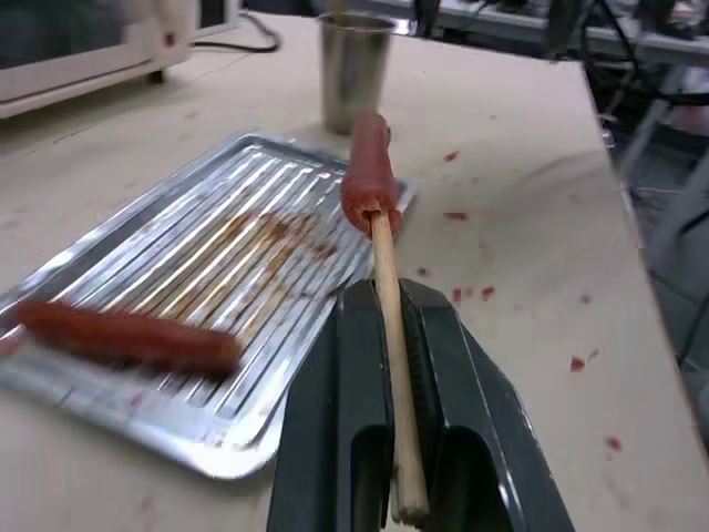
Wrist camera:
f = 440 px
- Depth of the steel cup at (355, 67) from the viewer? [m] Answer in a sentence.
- By my estimate, the steel cup at (355, 67) is 0.341 m from the camera.
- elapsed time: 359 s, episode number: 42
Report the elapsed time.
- 359 s
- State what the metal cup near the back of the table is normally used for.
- It is normally used for holding drinks or small items.
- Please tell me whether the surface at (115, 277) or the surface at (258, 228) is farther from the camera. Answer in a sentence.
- When the surface at (115, 277) and the surface at (258, 228) are compared by camera distance, the farther is the surface at (258, 228).
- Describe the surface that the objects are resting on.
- A pale, cream-colored tabletop
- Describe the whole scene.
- A black gripper holds a wooden stick with a reddish sausage on its end over a pale table. Another sausage lies on a ridged, stained silver tray to the left, and a metal cup stands behind. Small red bits are scattered on the table, and part of a white appliance shows at the upper left.
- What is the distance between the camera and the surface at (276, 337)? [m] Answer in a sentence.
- Looking through the camera, the surface at (276, 337) is about 0.193 m away.
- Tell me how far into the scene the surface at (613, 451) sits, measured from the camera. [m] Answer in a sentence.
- Measured from the camera, the surface at (613, 451) is 0.165 m away.
